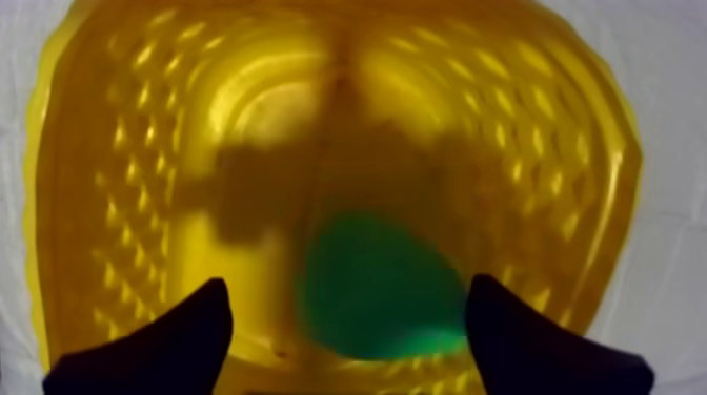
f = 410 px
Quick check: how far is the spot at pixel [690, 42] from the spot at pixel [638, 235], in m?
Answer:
0.143 m
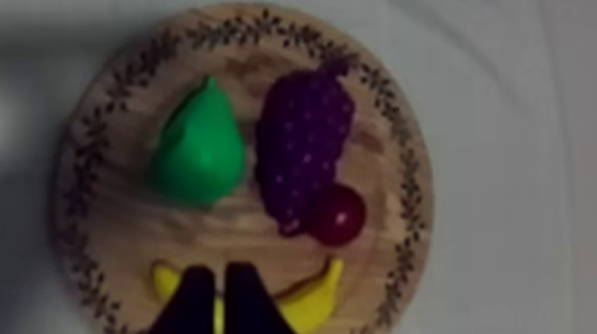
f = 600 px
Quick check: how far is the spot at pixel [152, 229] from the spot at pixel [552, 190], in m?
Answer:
0.407 m
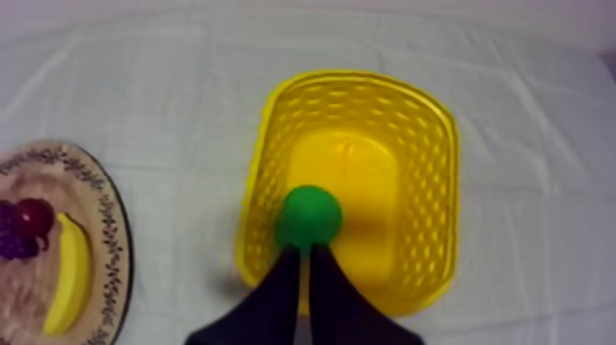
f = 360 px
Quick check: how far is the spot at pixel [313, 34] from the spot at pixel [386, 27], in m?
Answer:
0.107 m
